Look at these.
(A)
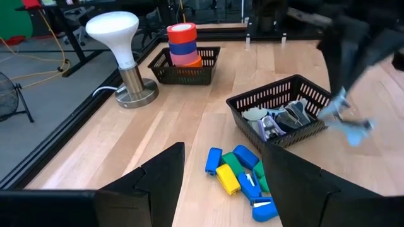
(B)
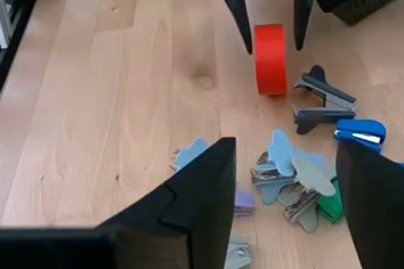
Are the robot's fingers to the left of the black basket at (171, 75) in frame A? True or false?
false
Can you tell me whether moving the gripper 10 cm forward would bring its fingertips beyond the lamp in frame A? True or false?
false
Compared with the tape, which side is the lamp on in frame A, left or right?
left
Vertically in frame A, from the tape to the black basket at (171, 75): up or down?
down
